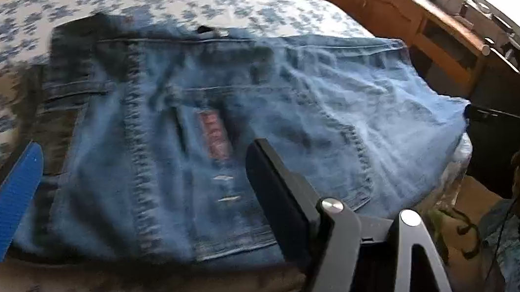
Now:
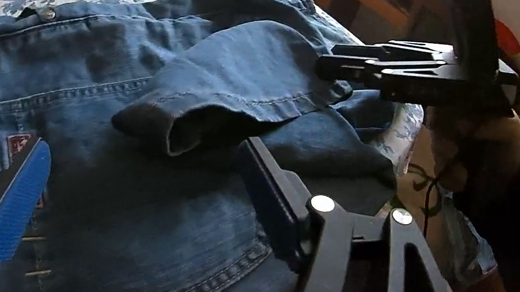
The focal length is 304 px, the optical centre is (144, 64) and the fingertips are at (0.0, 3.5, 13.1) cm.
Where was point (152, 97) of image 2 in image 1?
[294, 100]
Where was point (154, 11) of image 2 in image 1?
[286, 43]
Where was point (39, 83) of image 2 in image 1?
[215, 79]
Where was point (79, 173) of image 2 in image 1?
[252, 140]
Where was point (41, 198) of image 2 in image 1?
[228, 153]
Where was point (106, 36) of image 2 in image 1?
[261, 54]
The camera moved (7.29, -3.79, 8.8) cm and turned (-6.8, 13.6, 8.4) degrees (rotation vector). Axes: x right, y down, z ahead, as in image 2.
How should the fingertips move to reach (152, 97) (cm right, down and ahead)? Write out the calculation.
In image 1: (294, 100)
Lens distortion: too large to triangulate
Depth by eye ≈ 17.0 cm
Right of the camera = (x − centre x) × depth / focal length = (152 − 144) × 17.0 / 304 = 0.4 cm
Down from the camera = (y − centre y) × depth / focal length = (97 − 64) × 17.0 / 304 = 1.8 cm
From the fingertips = (right, down, depth) − fingertips = (0.4, 1.8, 17.0) − (0.0, 3.5, 13.1) = (0.4, -1.7, 3.9) cm
Between the fingers? no
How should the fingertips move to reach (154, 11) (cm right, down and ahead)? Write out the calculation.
In image 1: (286, 43)
Lens distortion: too large to triangulate
Depth by eye ≈ 29.5 cm
Right of the camera = (x − centre x) × depth / focal length = (154 − 144) × 29.5 / 304 = 1.0 cm
Down from the camera = (y − centre y) × depth / focal length = (11 − 64) × 29.5 / 304 = -5.1 cm
From the fingertips = (right, down, depth) − fingertips = (1.0, -5.1, 29.5) − (0.0, 3.5, 13.1) = (1.0, -8.6, 16.4) cm
Between the fingers? no
